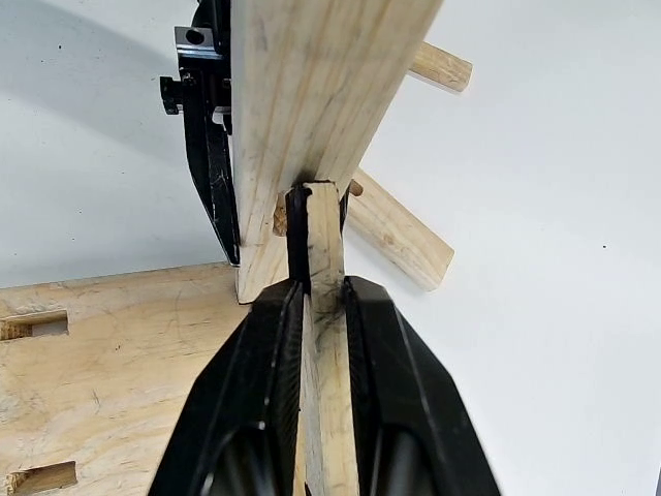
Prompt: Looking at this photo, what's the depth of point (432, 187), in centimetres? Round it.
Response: 27 centimetres or so.

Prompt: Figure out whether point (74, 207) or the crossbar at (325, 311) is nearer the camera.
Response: The crossbar at (325, 311) sits closer.

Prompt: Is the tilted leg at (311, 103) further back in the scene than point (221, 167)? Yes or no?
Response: no

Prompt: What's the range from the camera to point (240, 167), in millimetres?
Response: Its depth is about 100 millimetres.

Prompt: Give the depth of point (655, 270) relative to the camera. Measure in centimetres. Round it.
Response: It's roughly 30 centimetres from the lens.

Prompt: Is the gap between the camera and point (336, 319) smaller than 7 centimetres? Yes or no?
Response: no

